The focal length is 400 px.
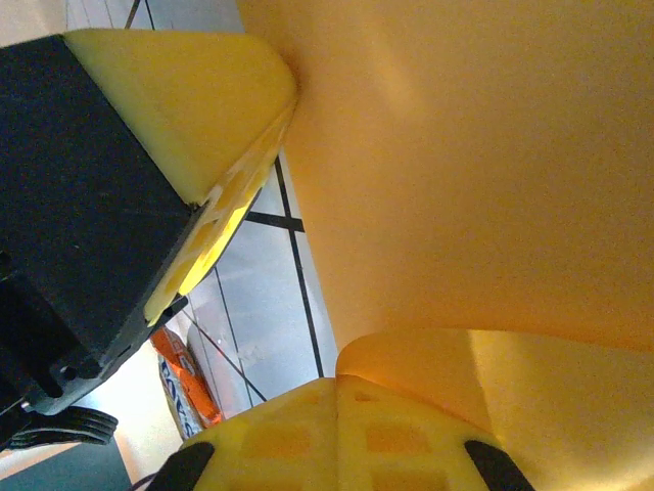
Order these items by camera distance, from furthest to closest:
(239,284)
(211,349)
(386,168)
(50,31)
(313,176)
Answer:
(50,31) → (211,349) → (239,284) → (313,176) → (386,168)

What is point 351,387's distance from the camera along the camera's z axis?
0.083 m

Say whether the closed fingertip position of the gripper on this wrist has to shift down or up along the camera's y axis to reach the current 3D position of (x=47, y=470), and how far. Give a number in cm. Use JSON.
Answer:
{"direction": "down", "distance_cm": 29.3}

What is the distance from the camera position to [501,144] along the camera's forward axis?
5.7cm

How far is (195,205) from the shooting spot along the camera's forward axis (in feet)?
0.226

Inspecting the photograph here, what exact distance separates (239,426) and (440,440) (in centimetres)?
3.4

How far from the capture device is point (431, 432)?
66 mm

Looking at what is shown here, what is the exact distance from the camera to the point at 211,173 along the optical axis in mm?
69

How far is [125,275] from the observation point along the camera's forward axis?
71 mm

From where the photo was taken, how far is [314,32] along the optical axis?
0.084m

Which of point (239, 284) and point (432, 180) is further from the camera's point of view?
point (239, 284)

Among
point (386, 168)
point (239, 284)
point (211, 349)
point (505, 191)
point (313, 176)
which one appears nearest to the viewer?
point (505, 191)

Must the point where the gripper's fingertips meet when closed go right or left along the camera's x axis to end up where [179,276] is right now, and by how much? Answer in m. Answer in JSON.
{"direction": "left", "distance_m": 0.034}

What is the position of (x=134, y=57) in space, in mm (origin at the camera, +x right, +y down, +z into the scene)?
(-32, -32, 68)

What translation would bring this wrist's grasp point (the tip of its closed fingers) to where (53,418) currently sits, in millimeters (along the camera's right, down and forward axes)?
(-78, 13, 19)

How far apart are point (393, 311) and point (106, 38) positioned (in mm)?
75

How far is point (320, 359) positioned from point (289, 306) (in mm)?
21

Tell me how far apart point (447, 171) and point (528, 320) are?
0.087ft

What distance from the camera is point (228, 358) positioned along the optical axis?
0.832ft

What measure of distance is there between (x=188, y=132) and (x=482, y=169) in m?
0.049

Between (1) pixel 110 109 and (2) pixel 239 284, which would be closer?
(1) pixel 110 109

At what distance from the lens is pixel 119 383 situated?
2.084ft

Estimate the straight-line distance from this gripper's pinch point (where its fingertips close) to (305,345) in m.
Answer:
0.048

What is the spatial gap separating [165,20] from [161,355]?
0.925 ft

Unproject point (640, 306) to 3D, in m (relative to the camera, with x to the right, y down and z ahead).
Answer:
(0.037, 0.007, 0.048)

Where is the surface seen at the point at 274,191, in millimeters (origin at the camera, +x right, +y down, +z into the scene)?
(-16, -18, 124)
